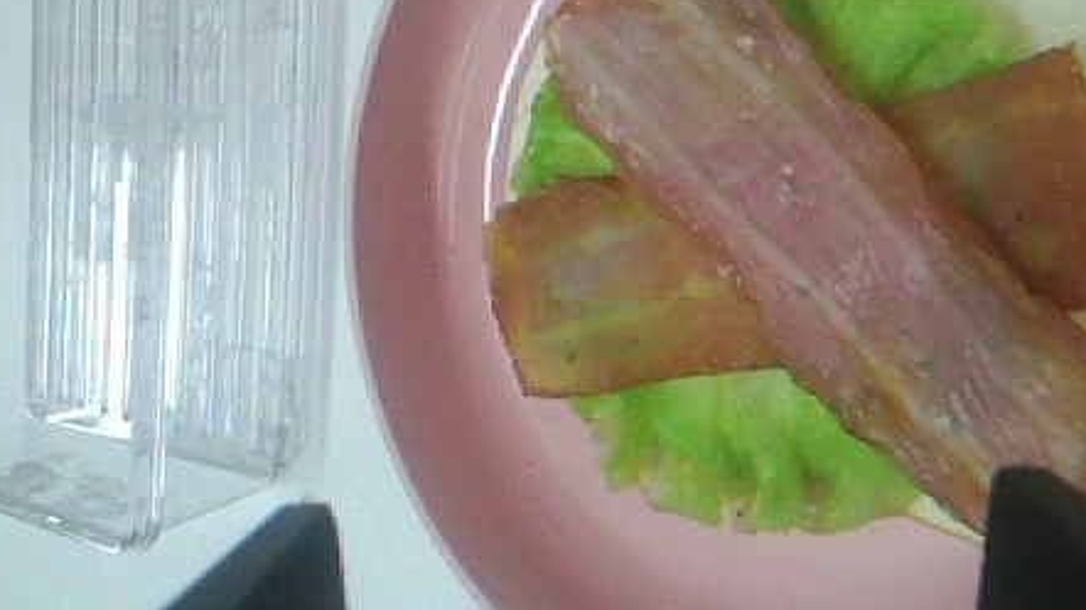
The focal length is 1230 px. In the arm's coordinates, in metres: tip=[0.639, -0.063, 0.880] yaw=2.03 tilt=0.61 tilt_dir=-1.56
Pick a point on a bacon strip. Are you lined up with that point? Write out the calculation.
Bacon strip: at (964, 375)
Where the gripper would land if lowered straight down: (938, 391)
Offset right in the image ≈ 0.005 m
Offset up in the image ≈ 0.003 m
Image right, in the arm's axes = (cos(yaw), sin(yaw)) = (cos(2.03), sin(2.03)) = (-0.443, 0.896)
Image up, in the arm's axes = (-sin(yaw), cos(yaw)) = (-0.896, -0.443)
Move = offset right × image right + offset up × image up = 0.005 × (-0.443, 0.896) + 0.003 × (-0.896, -0.443) = (-0.005, 0.003) m
Target = tip + move = (0.639, -0.063) + (-0.005, 0.003) = (0.634, -0.060) m
Distance to move = √((-0.005)² + 0.003²) = 0.006 m
Lined up (within 0.02 m)? 0.006 < 0.02, so yes
